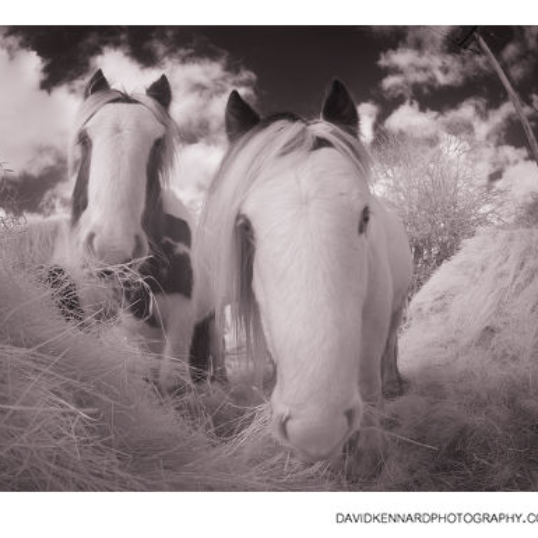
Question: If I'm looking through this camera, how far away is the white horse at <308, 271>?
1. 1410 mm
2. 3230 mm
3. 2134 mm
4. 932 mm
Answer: 1

